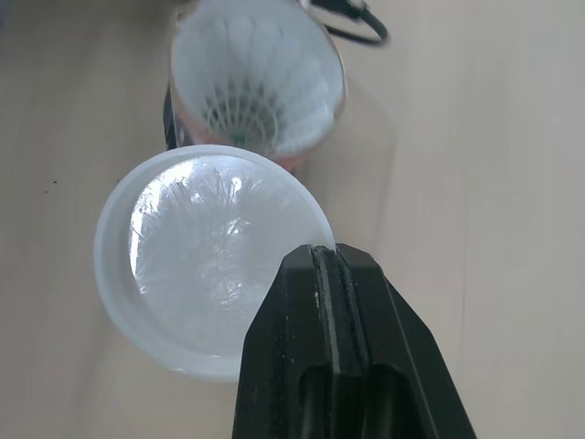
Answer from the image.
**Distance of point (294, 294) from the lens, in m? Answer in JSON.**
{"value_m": 0.068}

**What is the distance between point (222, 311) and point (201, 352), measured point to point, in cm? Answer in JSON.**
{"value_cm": 1.4}

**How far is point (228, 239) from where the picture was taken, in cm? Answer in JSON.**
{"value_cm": 11.2}

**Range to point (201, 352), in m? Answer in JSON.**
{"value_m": 0.111}

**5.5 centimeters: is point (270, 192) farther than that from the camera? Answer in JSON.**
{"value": true}

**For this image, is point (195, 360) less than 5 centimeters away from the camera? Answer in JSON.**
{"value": false}

